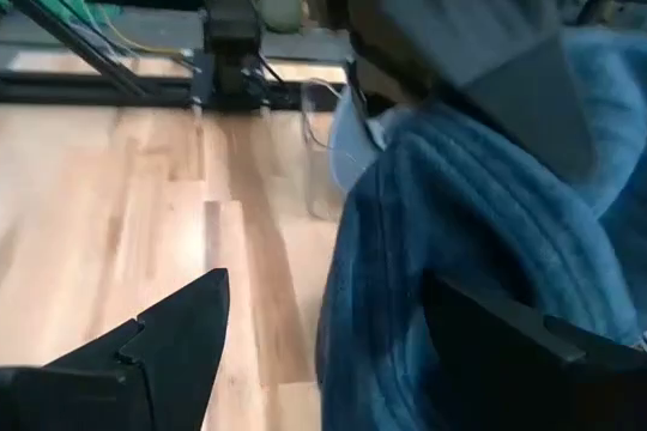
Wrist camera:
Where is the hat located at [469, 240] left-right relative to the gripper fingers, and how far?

Around 0.035 m right.

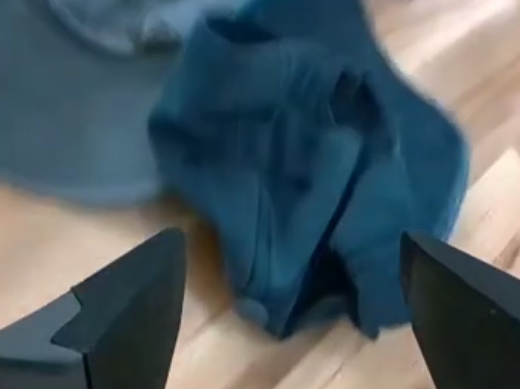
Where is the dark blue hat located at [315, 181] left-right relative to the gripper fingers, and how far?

Around 0.020 m right.

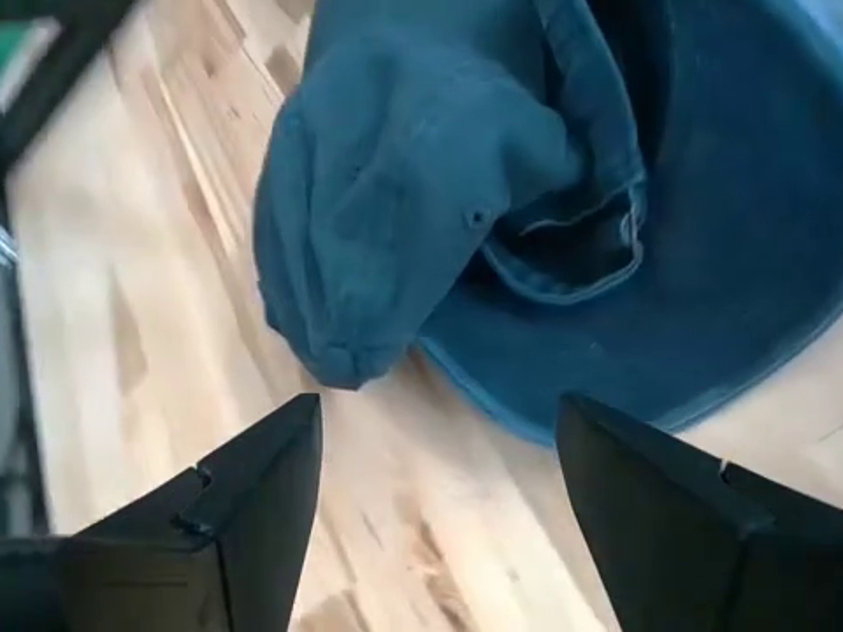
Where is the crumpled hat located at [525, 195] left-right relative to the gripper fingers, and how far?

Around 0.034 m right.

